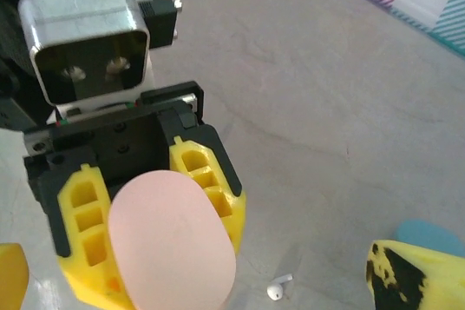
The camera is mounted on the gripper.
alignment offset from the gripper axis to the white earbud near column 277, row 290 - right by 3 inches, down by 9 inches
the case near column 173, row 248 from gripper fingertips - 1 inch
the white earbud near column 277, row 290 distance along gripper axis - 7 inches
